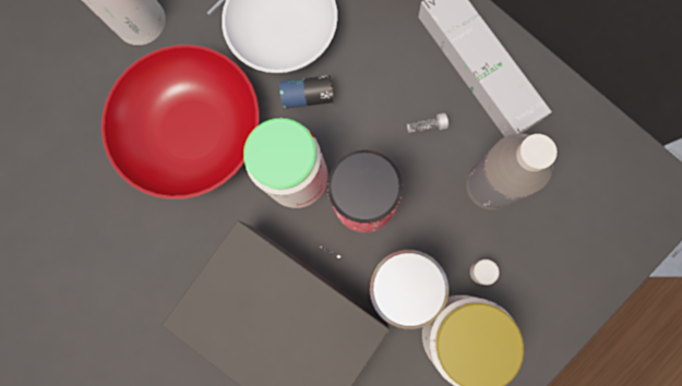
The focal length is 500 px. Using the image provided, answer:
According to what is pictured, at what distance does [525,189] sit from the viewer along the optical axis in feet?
1.54

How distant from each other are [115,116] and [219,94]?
126 millimetres

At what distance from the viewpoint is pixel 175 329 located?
1.678 ft

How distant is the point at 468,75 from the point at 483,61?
0.02 m

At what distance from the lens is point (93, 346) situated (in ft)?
1.92

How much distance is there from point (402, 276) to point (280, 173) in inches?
5.94

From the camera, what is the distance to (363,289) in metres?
0.58

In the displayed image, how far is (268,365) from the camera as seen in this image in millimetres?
501

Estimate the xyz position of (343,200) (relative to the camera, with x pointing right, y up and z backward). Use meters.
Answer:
(0.002, -0.007, -0.488)

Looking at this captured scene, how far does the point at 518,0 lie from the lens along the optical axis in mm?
986

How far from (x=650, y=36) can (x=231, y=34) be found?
0.66m

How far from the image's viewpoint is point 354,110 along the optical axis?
617mm

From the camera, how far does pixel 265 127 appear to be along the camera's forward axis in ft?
1.59

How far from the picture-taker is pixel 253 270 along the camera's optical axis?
51.7 cm

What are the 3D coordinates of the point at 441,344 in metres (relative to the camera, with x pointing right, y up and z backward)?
(0.095, -0.143, -0.474)

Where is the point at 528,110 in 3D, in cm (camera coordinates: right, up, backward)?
(21.3, 9.3, -56.8)

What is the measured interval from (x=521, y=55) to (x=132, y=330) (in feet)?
1.88
